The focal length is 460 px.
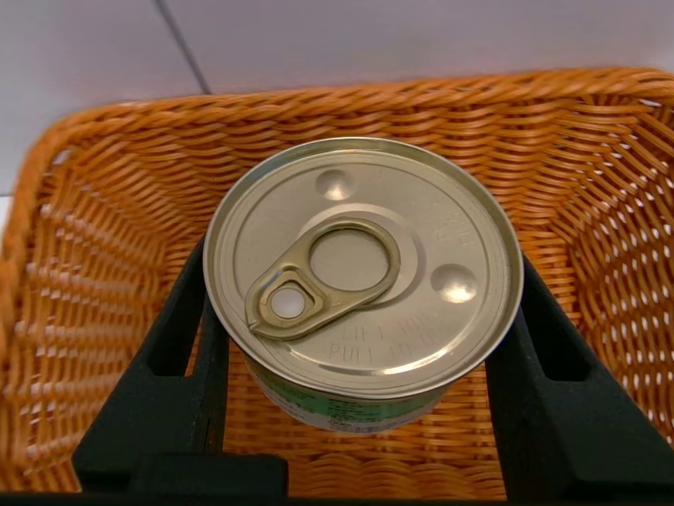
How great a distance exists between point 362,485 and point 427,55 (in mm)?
194

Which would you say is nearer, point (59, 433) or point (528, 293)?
point (528, 293)

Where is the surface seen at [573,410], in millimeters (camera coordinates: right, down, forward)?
(38, 26, 75)

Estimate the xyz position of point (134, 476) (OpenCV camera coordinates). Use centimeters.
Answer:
(-2.8, 3.1, 6.1)

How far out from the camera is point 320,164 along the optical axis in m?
0.108

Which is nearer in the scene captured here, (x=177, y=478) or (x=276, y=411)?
(x=177, y=478)

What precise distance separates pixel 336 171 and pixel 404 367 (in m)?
0.048

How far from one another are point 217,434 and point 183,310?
1.04 inches

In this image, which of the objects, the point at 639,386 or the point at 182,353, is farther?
the point at 639,386

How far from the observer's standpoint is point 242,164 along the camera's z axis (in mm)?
224

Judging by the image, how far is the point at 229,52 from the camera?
0.182 m

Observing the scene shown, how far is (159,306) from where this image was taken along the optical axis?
256mm

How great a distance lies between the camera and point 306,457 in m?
0.225

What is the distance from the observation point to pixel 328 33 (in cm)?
17.5

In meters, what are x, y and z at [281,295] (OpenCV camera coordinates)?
(-0.011, 0.009, 0.091)

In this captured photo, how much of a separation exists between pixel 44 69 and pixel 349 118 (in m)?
0.134

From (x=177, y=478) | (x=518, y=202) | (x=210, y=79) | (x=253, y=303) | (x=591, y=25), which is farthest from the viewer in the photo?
(x=518, y=202)

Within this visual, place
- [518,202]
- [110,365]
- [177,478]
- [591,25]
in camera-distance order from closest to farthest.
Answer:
[177,478] < [591,25] < [110,365] < [518,202]

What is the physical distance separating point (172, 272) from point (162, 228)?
0.026m

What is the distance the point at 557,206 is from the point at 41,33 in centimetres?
24.8

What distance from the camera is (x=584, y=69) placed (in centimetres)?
19.4

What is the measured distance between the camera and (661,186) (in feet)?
0.657

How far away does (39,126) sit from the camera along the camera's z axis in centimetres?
22.7
